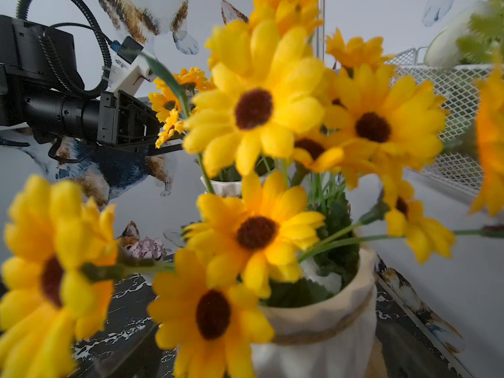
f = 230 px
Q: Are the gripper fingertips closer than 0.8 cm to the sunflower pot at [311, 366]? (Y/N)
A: N
